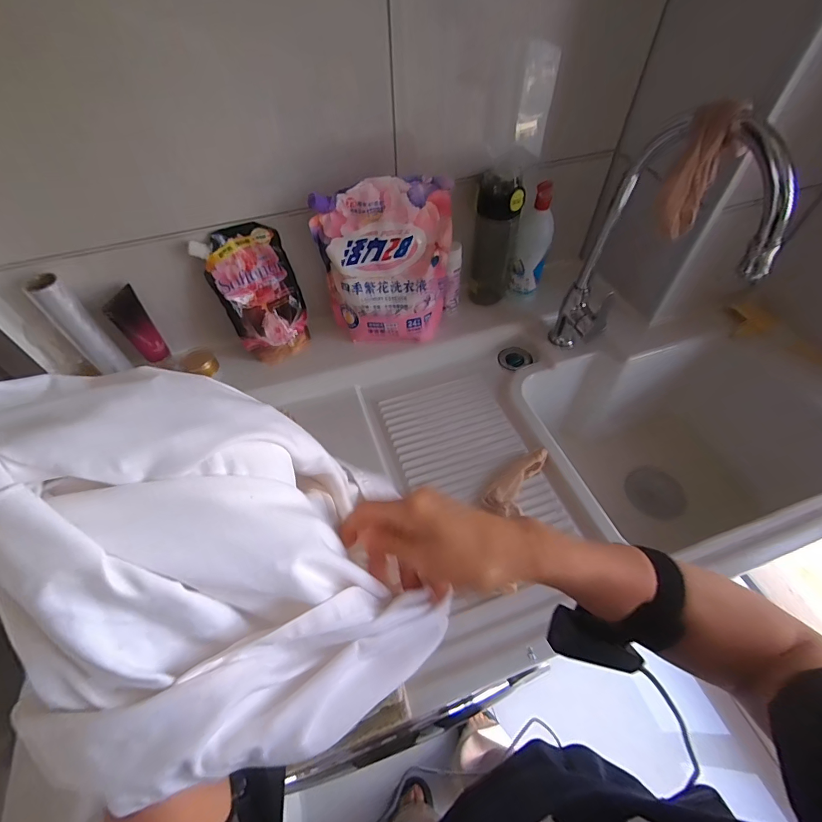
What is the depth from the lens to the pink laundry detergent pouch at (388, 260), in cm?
66.2
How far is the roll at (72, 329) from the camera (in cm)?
62.1
